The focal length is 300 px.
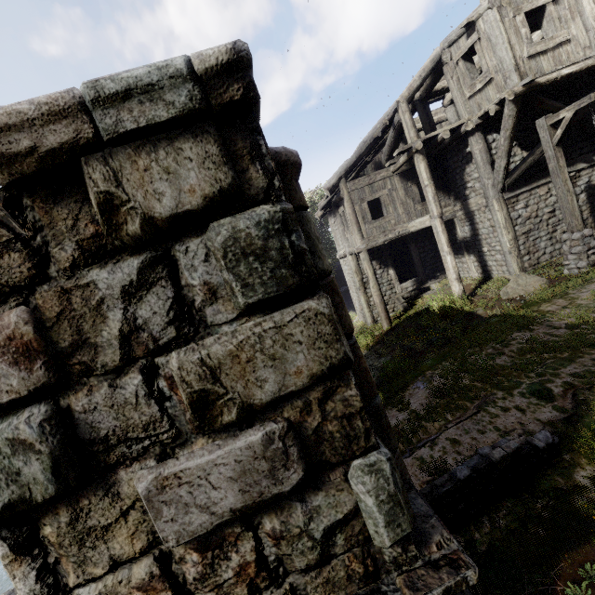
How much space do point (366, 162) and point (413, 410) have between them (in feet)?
43.4

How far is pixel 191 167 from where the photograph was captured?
1.82m

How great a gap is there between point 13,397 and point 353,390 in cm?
211

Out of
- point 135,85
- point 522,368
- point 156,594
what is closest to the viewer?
point 135,85

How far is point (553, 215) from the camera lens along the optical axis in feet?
36.9

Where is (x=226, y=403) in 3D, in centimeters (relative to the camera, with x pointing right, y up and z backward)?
(-46, -68, -191)

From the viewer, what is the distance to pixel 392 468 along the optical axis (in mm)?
2109

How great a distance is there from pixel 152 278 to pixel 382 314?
13.2m

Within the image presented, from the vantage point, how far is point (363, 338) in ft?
44.7

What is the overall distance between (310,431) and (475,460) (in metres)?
3.34

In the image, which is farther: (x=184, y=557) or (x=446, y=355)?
(x=446, y=355)

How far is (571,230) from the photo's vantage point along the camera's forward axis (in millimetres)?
9180

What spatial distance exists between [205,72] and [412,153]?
457 inches

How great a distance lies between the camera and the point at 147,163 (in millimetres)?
1776

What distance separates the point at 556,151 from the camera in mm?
8828

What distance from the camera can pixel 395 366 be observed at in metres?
9.49

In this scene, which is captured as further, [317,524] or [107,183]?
[317,524]

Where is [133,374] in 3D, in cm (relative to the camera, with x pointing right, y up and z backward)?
(-104, -49, -189)

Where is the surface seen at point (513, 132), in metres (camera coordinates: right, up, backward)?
(7.07, 5.40, -9.73)

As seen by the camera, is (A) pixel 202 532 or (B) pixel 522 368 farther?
(B) pixel 522 368

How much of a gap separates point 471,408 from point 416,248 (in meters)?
11.7

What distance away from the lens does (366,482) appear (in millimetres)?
2037

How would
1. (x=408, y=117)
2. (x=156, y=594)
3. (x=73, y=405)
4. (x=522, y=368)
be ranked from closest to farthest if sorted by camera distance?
(x=73, y=405), (x=156, y=594), (x=522, y=368), (x=408, y=117)
